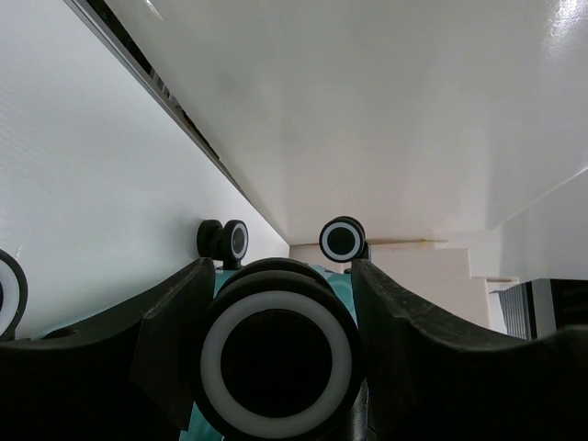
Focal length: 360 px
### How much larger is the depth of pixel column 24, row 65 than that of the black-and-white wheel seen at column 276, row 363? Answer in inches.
Roughly 4.8 inches.

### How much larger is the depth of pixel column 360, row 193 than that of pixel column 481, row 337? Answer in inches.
Roughly 23.1 inches.

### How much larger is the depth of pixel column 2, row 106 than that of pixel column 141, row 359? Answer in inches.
Roughly 5.4 inches.

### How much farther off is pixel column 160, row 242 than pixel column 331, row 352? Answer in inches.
About 10.8 inches further away.

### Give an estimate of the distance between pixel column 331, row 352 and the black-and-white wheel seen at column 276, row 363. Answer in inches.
~0.6 inches

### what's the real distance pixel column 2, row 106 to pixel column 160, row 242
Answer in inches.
It comes to 7.5 inches.

